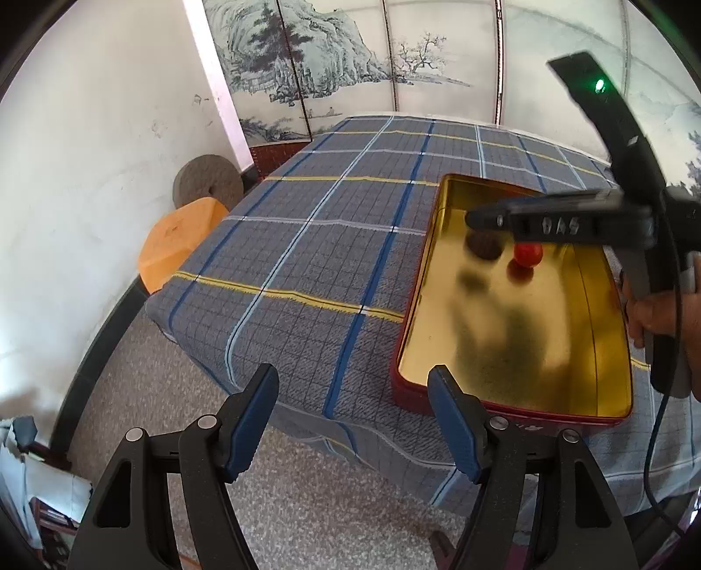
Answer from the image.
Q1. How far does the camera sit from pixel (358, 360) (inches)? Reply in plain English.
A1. Estimated at 7.9 in.

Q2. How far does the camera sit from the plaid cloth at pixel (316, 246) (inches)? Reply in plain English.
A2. Estimated at 11.2 in.

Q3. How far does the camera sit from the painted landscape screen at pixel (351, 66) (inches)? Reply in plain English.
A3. Estimated at 35.2 in.

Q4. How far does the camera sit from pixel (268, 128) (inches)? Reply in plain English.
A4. Estimated at 51.8 in.

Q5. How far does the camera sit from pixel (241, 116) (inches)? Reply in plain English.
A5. Estimated at 50.3 in.

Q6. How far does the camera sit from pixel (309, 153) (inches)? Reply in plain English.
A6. Estimated at 18.0 in.

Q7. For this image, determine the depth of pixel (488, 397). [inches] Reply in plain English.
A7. The camera is 6.6 in from pixel (488, 397).

